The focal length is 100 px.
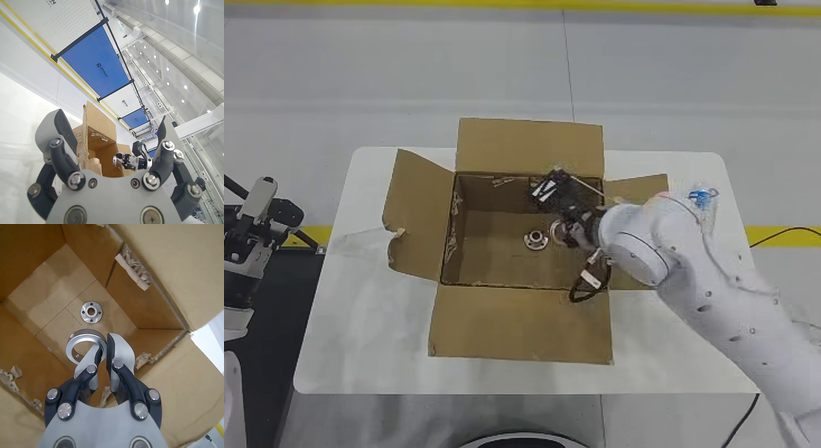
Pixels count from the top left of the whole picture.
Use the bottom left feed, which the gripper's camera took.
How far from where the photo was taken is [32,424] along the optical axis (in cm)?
12.0

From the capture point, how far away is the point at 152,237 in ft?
0.37

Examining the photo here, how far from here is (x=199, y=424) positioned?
139 mm

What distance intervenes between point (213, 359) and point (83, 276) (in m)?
0.53

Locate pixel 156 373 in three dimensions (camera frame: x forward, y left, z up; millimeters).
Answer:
(148, -63, -54)

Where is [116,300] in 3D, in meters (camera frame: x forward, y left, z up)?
(0.266, -0.012, 0.090)

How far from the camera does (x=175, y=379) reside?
14.7 cm

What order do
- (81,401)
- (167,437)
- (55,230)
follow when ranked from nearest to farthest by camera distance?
(81,401) < (167,437) < (55,230)

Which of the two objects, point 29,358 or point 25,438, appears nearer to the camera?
point 25,438

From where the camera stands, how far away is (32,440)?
121mm

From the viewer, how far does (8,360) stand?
14.5 centimetres

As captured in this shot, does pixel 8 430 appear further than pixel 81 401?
Yes

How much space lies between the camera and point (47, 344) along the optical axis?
0.863 ft

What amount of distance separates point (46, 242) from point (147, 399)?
1.017 feet

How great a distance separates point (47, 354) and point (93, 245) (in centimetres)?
25.2

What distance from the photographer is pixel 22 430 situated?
0.386 feet

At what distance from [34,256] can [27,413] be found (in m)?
0.28

